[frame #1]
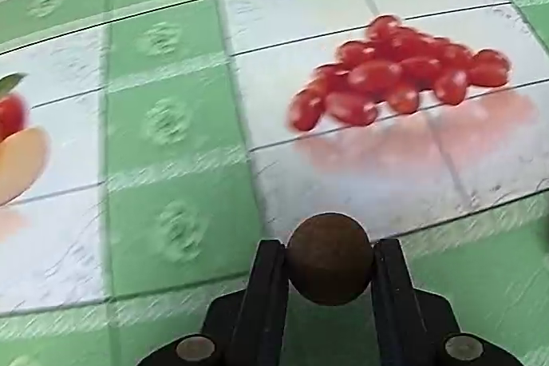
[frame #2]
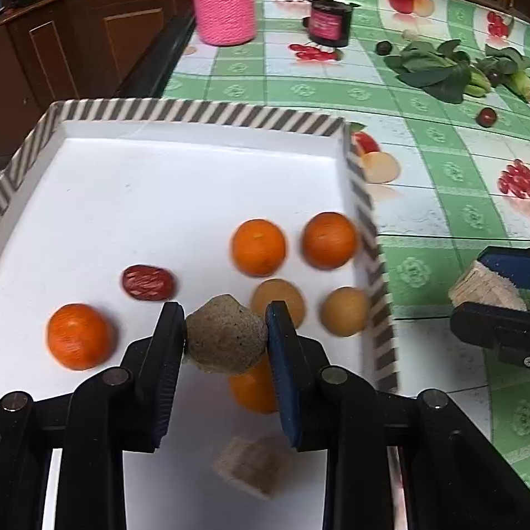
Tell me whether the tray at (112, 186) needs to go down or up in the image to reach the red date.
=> down
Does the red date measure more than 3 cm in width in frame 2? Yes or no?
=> no
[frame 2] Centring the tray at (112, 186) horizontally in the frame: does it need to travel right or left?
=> right
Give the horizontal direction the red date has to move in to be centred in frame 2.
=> right
